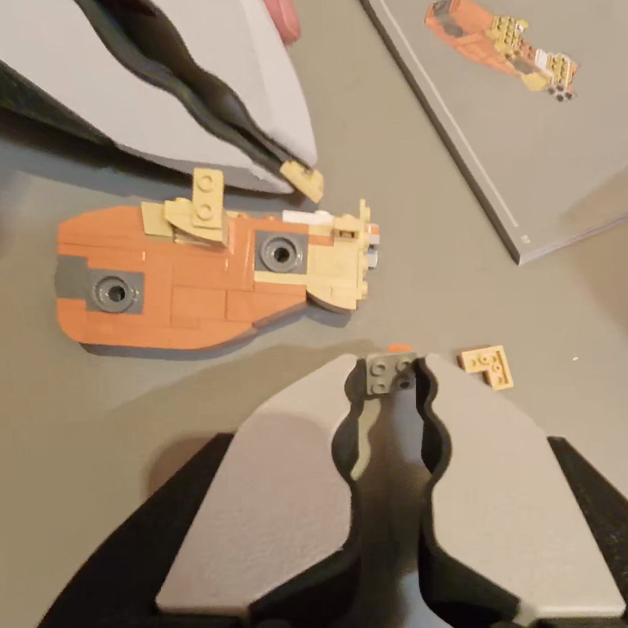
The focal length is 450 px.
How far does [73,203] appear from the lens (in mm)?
189

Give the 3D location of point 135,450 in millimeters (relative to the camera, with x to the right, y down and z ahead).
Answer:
(-55, 46, 151)

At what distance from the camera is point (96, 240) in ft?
0.51

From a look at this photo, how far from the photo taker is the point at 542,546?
61 mm

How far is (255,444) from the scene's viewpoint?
0.09 meters

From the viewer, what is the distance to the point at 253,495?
0.257 ft

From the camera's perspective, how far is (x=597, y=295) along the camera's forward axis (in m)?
0.17

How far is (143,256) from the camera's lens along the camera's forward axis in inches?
6.03

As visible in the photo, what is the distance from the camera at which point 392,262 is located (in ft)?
0.58

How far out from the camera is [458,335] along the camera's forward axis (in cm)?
16.4
